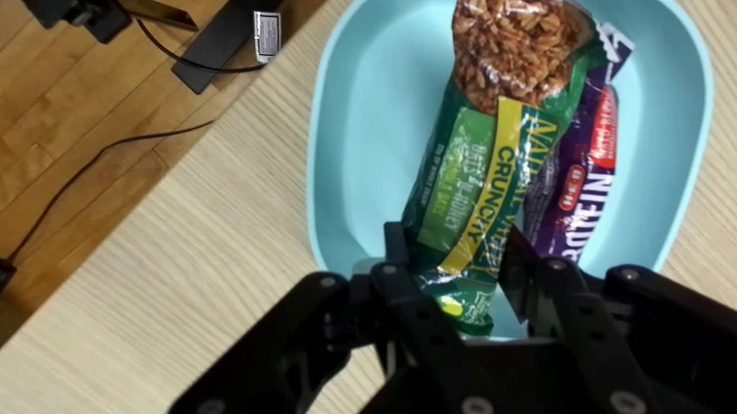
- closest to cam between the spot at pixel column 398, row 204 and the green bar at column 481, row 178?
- The green bar at column 481, row 178
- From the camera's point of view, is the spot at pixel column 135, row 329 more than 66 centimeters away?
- Nope
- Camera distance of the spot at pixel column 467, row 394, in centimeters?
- About 7.1 centimeters
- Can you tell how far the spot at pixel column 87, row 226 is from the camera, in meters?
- About 1.037 meters
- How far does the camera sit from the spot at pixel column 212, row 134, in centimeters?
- About 23.0 centimeters
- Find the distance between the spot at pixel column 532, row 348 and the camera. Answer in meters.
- About 0.092 meters
